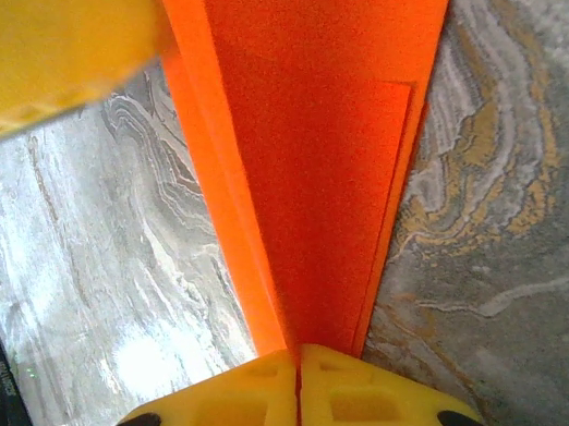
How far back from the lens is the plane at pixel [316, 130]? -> 8.3 centimeters
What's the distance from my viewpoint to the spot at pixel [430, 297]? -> 7.4 centimeters
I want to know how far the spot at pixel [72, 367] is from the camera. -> 23.6 centimeters
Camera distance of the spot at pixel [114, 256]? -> 17.5 centimeters
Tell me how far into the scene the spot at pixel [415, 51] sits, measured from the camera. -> 7.0 centimeters
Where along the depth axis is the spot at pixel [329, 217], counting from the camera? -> 8.5 centimeters
